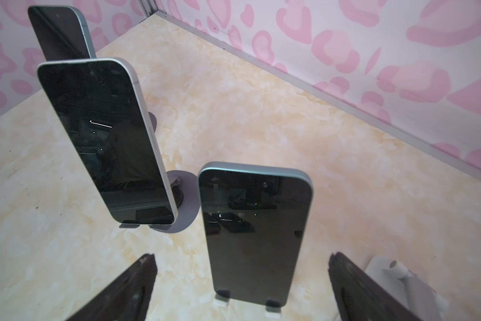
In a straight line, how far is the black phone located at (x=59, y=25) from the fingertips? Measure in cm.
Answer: ~28.9 cm
